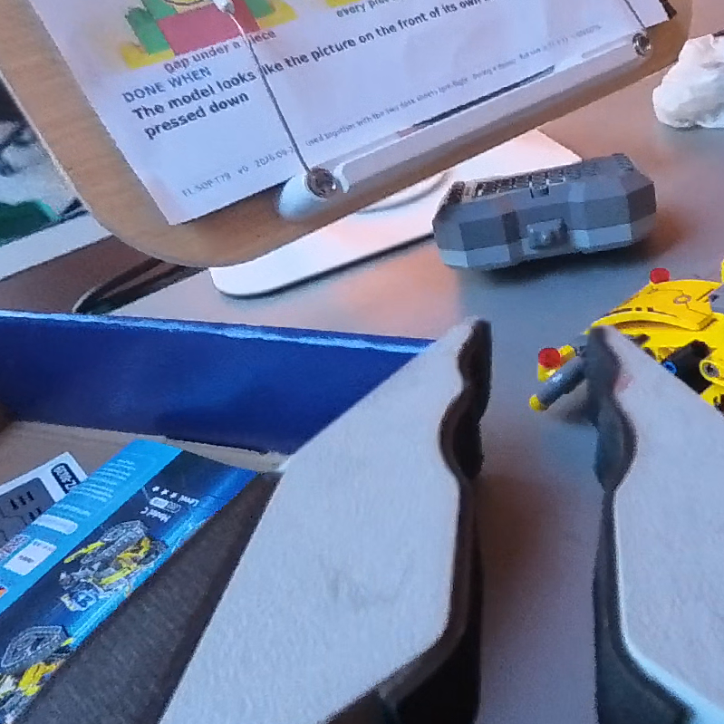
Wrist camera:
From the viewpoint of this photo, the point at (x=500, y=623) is 202 mm away.
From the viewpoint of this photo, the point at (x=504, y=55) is 349 mm away.
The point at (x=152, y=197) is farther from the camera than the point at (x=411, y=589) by 226 mm.
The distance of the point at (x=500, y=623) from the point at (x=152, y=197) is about 203 mm.
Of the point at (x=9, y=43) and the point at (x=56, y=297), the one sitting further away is the point at (x=56, y=297).
